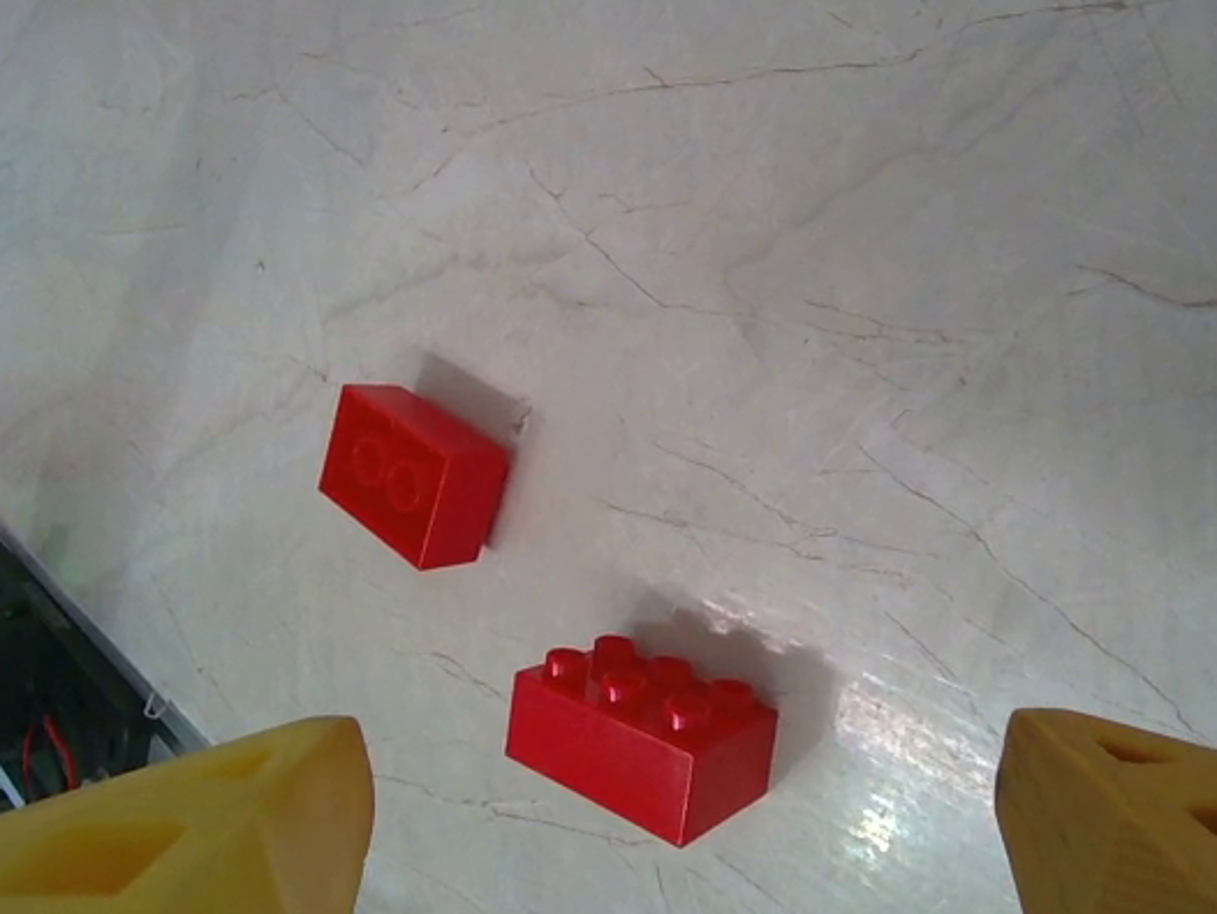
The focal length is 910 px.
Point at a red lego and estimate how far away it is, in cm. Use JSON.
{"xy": [618, 725], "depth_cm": 17.8}
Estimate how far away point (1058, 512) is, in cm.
15.9
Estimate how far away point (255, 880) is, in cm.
6.9
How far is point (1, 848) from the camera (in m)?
0.065
